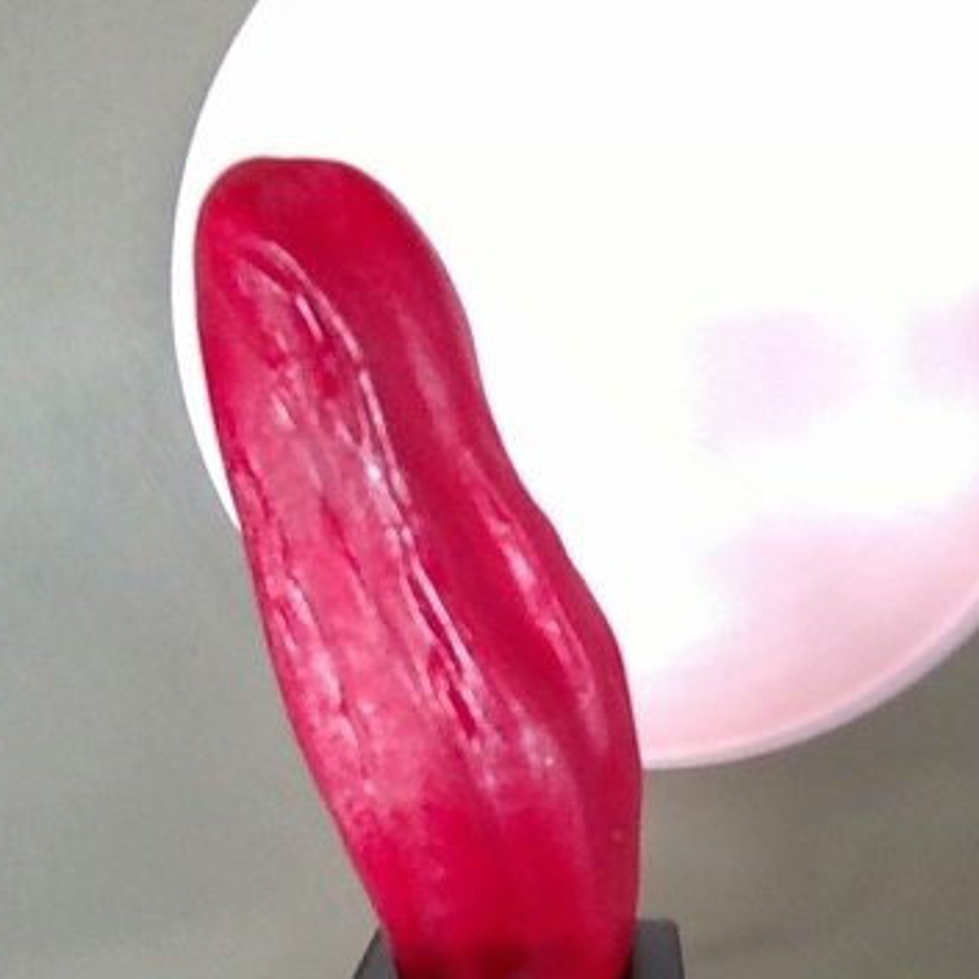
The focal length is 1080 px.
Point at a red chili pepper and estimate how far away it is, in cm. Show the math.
Pixel: (447, 658)
Opposite edges: (289, 715), (604, 616)
Apparent span = sqrt((604 - 289)**2 + (715 - 616)**2) = 330 px
True span ~ 3.6 cm
Distance from the camera = focal length * true span / apparent span = 1080 * 3.6 / 330 = 11.8 cm
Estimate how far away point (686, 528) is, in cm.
25.3
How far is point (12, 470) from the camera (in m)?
0.263
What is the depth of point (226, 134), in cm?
22.1
